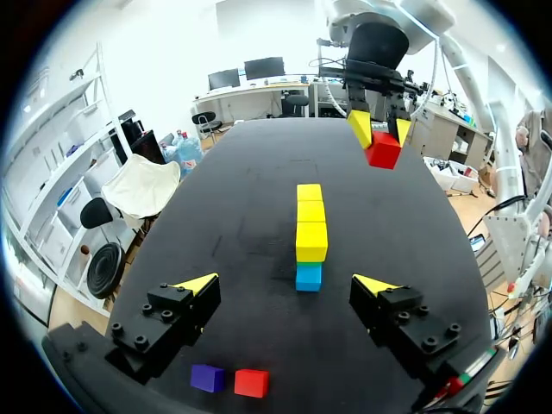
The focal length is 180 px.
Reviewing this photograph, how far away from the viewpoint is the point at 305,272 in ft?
0.688

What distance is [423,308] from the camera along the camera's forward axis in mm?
52

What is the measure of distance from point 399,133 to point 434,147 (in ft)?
6.622

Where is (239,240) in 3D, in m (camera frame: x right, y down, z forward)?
(-0.074, 0.048, 0.289)

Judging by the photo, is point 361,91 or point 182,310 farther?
point 361,91

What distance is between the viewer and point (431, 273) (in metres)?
0.204

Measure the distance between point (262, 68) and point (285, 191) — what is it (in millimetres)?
2903

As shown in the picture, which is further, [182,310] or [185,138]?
[185,138]

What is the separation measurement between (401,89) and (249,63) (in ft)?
10.062

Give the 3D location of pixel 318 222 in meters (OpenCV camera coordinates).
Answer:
(0.036, 0.013, 0.189)

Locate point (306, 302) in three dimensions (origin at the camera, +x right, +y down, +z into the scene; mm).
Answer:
(28, 117, 211)

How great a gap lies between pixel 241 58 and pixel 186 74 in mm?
962

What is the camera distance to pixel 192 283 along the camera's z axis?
86 millimetres

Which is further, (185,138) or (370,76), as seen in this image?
(185,138)

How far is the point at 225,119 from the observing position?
10.150ft

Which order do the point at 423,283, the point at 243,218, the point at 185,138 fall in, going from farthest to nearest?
the point at 185,138, the point at 243,218, the point at 423,283

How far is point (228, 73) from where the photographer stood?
2.325 meters

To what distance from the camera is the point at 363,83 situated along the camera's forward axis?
0.165 metres

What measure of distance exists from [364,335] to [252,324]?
14.1 cm

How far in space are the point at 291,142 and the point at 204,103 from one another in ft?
9.884

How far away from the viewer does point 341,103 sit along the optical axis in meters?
2.237

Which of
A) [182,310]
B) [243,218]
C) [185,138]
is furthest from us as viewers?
[185,138]

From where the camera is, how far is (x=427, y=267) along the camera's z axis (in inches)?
8.39
